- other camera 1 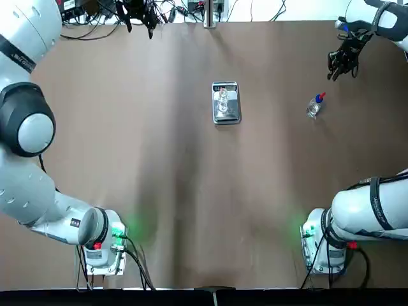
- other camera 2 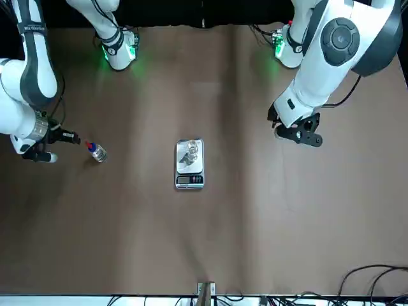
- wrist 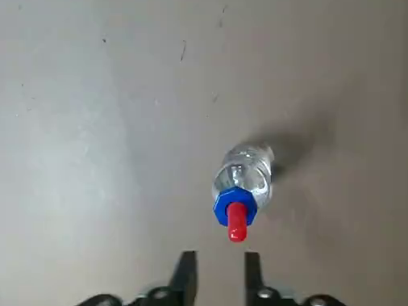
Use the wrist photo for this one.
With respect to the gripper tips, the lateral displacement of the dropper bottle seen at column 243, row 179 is 0.5 inches to the right.
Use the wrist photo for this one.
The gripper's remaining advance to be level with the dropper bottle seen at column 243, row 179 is 5.1 inches.
